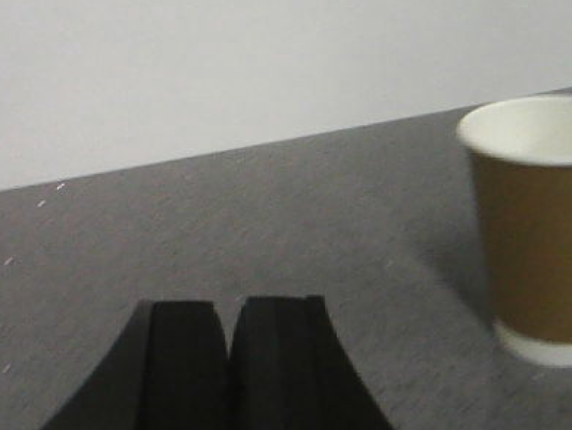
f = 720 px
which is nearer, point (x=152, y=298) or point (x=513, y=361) point (x=513, y=361)
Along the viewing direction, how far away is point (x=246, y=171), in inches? 26.8
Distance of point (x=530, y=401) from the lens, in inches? 15.3
